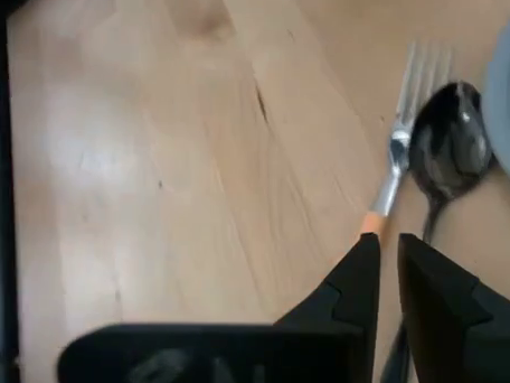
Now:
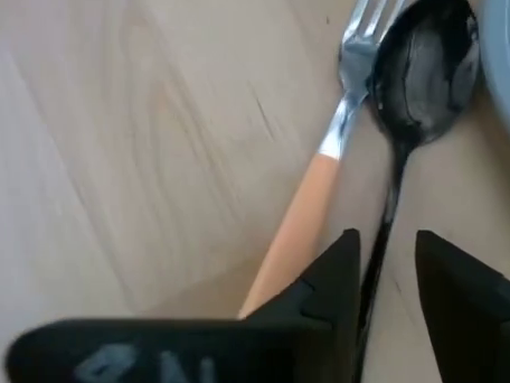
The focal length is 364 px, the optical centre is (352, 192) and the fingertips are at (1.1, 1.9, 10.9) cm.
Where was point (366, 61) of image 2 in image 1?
[405, 139]
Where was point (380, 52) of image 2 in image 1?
[414, 131]
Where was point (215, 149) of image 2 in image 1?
[309, 212]
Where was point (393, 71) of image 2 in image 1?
[423, 144]
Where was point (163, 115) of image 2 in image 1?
[281, 193]
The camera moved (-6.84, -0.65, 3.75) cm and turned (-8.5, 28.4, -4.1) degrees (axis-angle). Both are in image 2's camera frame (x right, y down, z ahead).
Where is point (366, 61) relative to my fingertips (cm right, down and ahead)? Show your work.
In image 1: (405, 139)
Lens distortion: small
Corrected for the turn = (405, 139) rotated by (8.5, -28.4, 4.1) degrees = (223, 74)
Shift in x = 223 - 366 = -143 px
Pixels from centre = 223 - 352 = -129 px
Depth = (focal length · move right - pixels from centre · move ahead) / shift = (364 · (-6.84) - (-129) · 3.75) / (-143) = (-2489.76 - (-483.75)) / (-143) = -2006.01 / (-143) = 14.0 cm
Right of the camera = (x - centre x) · depth / focal length = (366 - 352) · 14.0 / 364 = 0.5 cm
Down from the camera = (y - centre y) · depth / focal length = (61 - 192) · 14.0 / 364 = -5.0 cm
From the fingertips = (right, down, depth) - fingertips = (0.5, -5.0, 14.0) - (1.1, 1.9, 10.9) = (-0.6, -6.9, 3.1) cm
If I closed now, would that point be between the fingertips? no
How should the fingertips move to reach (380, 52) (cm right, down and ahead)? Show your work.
In image 1: (414, 131)
Lens distortion: small
Corrected for the turn = (414, 131) rotated by (8.5, -28.4, 4.1) degrees = (234, 67)
Shift in x = 234 - 380 = -146 px
Pixels from centre = 234 - 352 = -118 px
Depth = (focal length · move right - pixels from centre · move ahead) / shift = (364 · (-6.84) - (-118) · 3.75) / (-146) = (-2489.76 - (-442.5)) / (-146) = -2047.26 / (-146) = 14.0 cm
Right of the camera = (x - centre x) · depth / focal length = (380 - 352) · 14.0 / 364 = 1.1 cm
Down from the camera = (y - centre y) · depth / focal length = (52 - 192) · 14.0 / 364 = -5.4 cm
From the fingertips = (right, down, depth) - fingertips = (1.1, -5.4, 14.0) - (1.1, 1.9, 10.9) = (0.0, -7.3, 3.1) cm
If I closed now, would that point be between the fingertips? no
